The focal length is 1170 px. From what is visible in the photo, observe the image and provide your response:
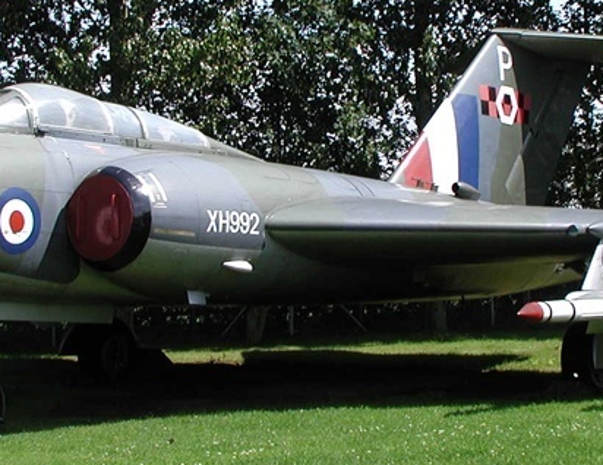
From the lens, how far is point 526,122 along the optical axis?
1866 cm

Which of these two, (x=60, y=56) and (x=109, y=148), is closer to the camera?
(x=109, y=148)

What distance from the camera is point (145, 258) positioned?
489 inches

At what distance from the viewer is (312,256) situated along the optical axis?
1441 cm

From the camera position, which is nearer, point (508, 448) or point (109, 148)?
point (508, 448)

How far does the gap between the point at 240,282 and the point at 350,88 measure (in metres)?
14.0

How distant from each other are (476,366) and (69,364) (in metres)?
6.63

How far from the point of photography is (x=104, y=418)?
13.0m

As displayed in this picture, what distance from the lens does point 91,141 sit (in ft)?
43.2

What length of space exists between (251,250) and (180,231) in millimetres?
1257

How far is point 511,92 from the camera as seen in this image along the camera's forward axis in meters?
18.4

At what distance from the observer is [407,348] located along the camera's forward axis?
23136 millimetres

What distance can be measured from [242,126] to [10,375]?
518 inches

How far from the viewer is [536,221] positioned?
13.5 metres

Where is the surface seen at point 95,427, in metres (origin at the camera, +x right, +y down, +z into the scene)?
(-2.12, 2.02, 12.16)

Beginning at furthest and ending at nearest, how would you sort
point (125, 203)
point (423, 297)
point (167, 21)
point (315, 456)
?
point (167, 21)
point (423, 297)
point (125, 203)
point (315, 456)

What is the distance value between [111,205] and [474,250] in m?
4.77

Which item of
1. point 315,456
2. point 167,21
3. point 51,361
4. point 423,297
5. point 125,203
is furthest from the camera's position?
point 167,21

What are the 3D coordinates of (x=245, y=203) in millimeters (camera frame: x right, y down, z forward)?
(-649, -329, 13669)

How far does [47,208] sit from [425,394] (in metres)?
5.23

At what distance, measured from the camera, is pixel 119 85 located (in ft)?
76.4

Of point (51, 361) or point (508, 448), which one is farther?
point (51, 361)

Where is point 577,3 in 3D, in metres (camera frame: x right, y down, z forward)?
(6.66, -5.52, 27.99)
